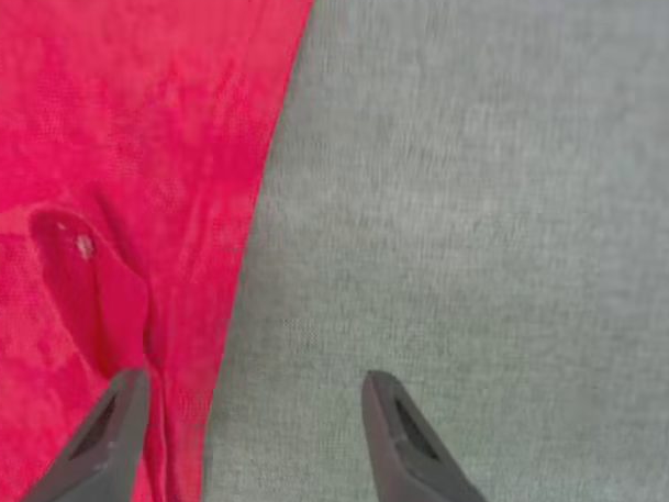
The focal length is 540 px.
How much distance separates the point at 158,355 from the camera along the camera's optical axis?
14.3 cm

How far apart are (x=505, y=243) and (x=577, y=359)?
0.038 metres

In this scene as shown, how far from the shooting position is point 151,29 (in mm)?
146

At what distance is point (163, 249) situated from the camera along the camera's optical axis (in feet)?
0.476

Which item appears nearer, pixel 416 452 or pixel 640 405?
pixel 416 452

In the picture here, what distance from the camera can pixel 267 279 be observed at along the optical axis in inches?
5.86

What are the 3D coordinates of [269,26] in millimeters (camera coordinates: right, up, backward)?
(-18, 60, -149)

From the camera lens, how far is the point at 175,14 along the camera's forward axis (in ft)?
0.479

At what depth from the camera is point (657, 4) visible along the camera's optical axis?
164 mm

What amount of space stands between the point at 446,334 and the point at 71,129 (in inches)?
4.66

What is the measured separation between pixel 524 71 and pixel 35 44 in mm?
134

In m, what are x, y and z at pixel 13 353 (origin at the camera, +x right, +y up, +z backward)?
(-0.091, -0.029, -0.140)

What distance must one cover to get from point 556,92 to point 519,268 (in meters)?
0.048

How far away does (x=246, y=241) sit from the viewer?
0.148 metres

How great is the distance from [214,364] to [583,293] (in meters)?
0.102

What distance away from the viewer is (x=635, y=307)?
159 millimetres

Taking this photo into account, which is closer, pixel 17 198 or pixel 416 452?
pixel 416 452

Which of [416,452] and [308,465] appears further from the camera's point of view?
[308,465]

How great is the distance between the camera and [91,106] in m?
0.144

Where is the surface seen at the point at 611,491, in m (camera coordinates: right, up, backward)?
(0.077, -0.068, -0.159)

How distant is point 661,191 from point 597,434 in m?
0.068
